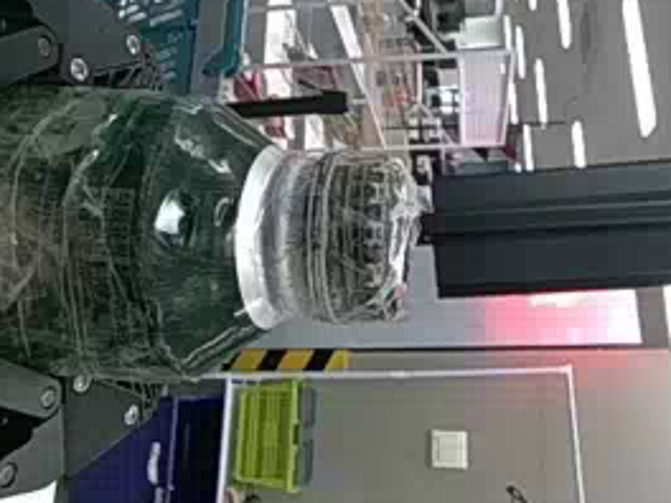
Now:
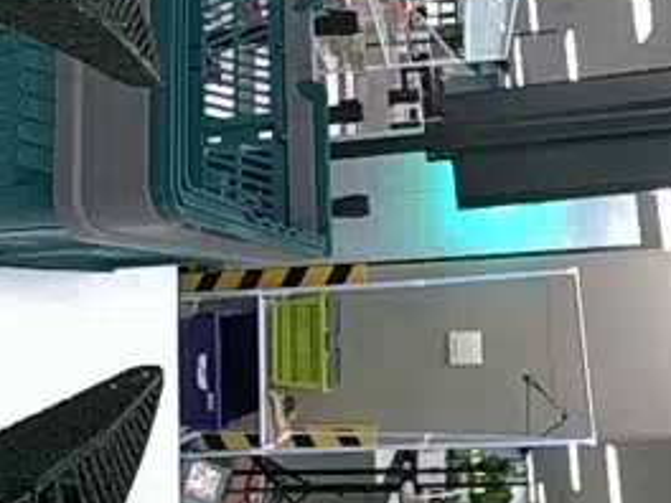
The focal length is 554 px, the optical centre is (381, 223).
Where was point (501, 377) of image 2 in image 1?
[485, 486]
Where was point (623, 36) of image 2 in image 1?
[628, 129]
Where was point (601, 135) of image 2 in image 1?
[590, 227]
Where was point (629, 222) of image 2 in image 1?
[632, 319]
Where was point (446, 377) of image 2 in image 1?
[425, 482]
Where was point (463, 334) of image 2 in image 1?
[447, 433]
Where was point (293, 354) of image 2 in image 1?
[259, 447]
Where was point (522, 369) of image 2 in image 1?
[508, 480]
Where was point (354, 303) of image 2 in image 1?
[331, 393]
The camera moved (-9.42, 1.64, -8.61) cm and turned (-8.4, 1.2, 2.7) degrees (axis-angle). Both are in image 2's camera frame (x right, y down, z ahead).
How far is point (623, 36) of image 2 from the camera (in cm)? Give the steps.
Match in image 1: (628, 129)
Lens distortion: small
Without the rotation = (628, 129) rotated by (8.4, -1.2, -2.7) degrees = (617, 32)
Disparity in x = 617 - 623 = -6 px, too small to triangulate
Depth: about 454.6 cm
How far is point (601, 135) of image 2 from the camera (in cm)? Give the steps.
Match in image 1: (590, 227)
Lens distortion: small
Without the rotation = (590, 227) rotated by (8.4, -1.2, -2.7) degrees = (577, 136)
Disparity in x = 577 - 601 = -24 px
Pixels from centre = 577 - 381 = 196 px
Depth = (focal length * move right - pixels from centre * move ahead) / disparity = (554 * (-9.42) - 196 * (-8.61)) / (-24) = (-5218.68 - (-1687.56)) / (-24) = -3531.12 / (-24) = 147.1 cm
